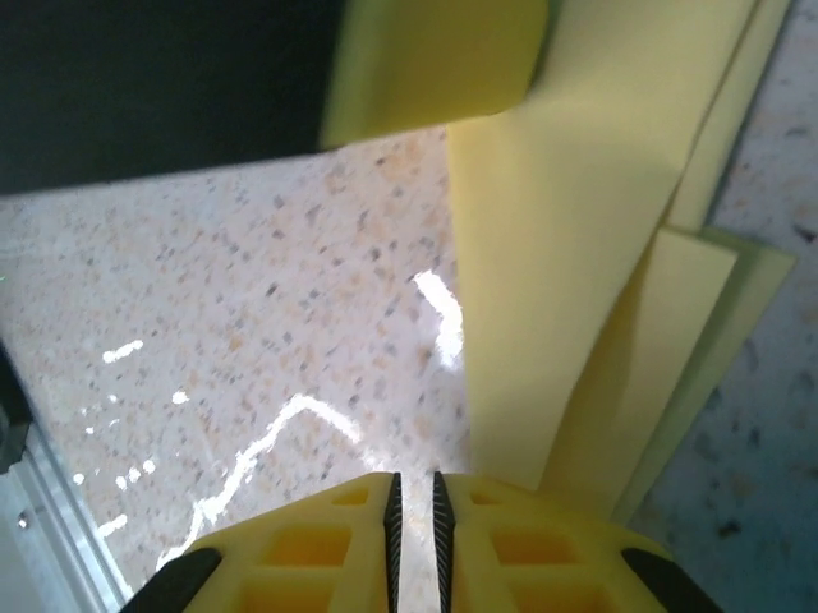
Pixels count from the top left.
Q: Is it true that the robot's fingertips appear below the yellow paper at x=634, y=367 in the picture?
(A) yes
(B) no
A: A
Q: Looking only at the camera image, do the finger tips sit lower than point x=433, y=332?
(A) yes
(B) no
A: A
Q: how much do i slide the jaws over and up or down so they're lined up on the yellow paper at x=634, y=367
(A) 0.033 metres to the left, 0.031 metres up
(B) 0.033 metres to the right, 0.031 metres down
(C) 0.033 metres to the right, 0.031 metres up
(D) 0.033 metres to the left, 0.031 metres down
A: C
